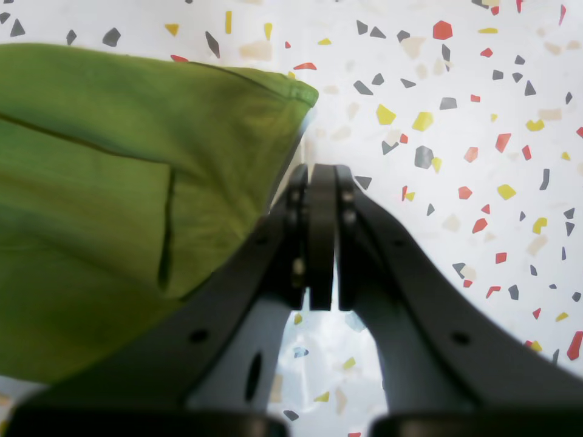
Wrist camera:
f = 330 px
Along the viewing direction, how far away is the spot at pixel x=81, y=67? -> 18.5 cm
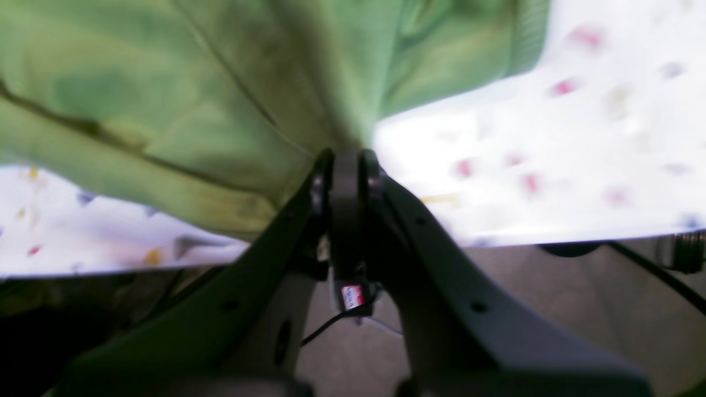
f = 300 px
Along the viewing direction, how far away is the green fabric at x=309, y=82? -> 11.3 cm
